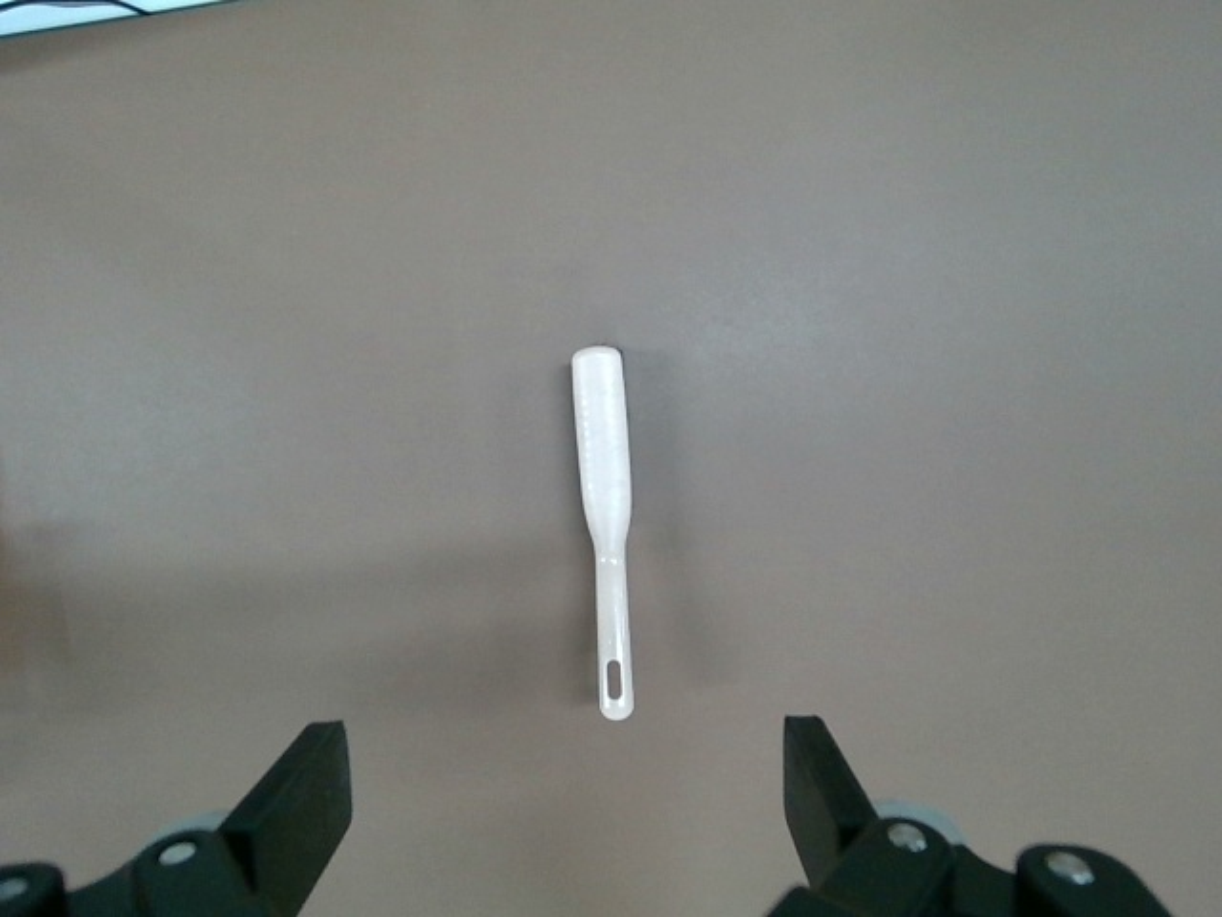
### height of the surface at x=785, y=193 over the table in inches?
Its height is 0.0 inches.

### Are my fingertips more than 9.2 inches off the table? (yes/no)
Yes

